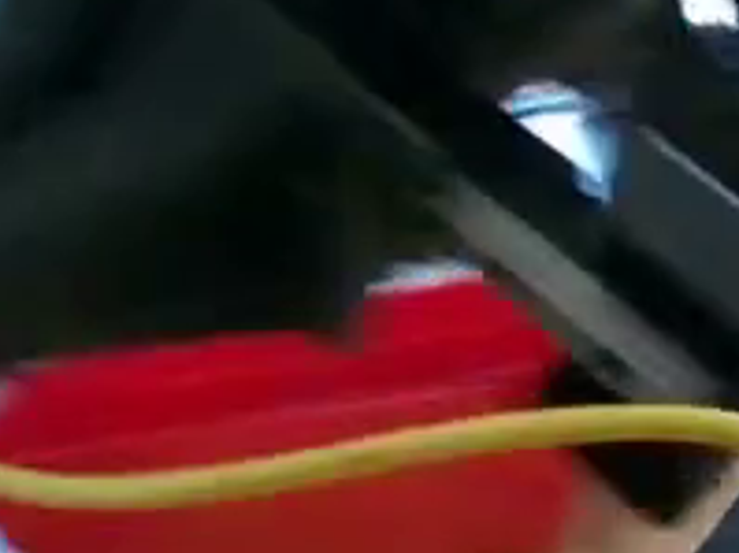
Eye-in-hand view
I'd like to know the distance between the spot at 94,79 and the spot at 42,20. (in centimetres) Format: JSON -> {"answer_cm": 1.0}
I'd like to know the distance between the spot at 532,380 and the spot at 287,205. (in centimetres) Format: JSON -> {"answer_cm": 35.9}
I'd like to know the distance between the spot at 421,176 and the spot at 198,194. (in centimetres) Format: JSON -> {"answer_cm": 2.9}
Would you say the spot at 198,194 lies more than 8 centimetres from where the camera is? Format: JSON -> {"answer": true}
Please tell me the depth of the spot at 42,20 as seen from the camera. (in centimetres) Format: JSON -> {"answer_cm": 17.4}
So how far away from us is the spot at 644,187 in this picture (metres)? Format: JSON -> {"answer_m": 0.151}
